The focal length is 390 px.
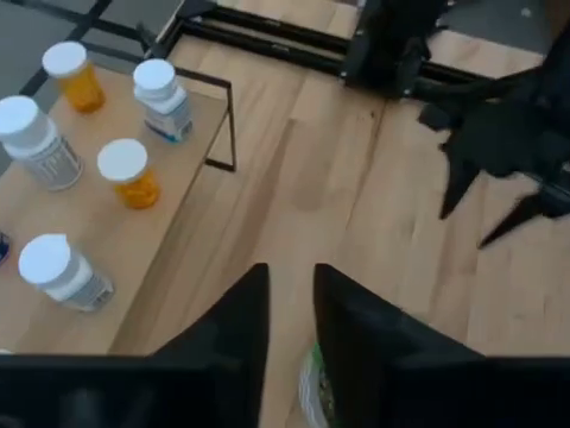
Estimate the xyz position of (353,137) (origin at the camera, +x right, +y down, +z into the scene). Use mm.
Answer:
(109, -123, 628)

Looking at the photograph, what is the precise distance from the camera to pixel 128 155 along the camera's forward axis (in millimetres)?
335

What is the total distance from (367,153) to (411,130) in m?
0.091

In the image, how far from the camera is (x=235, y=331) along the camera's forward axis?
0.217 feet

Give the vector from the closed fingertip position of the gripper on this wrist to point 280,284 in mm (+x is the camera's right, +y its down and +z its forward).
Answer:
(-9, 74, 405)

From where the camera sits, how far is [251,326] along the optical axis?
6.9 cm

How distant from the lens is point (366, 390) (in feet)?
0.229

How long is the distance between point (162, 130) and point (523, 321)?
0.513m

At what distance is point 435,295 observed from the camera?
526 mm

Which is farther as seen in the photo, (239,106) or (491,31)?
(491,31)

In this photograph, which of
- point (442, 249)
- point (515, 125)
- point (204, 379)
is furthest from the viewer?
point (442, 249)

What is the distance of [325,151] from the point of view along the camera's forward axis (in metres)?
0.612

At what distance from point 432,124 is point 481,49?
0.468 meters

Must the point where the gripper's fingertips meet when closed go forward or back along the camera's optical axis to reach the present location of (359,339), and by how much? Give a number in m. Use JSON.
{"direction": "back", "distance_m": 0.038}

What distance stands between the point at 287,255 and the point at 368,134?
9.72 inches

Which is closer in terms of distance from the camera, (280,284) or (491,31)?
(280,284)

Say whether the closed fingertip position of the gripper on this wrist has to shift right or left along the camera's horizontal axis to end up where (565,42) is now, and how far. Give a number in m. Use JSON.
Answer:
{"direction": "right", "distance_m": 0.206}

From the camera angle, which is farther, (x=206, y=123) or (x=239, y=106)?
(x=239, y=106)

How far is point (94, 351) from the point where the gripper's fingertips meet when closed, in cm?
29.1

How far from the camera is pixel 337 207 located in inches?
22.49

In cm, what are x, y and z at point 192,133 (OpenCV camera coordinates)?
(-10.4, -9.1, 42.9)

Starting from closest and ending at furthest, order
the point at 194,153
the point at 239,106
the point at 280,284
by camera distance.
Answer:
the point at 194,153 → the point at 280,284 → the point at 239,106

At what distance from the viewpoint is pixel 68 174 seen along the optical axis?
37.8cm

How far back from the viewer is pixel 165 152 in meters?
0.416

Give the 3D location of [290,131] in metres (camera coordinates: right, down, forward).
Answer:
(0.008, -0.133, 0.624)

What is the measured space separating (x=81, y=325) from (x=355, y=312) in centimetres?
33.3

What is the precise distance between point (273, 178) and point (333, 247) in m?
0.137
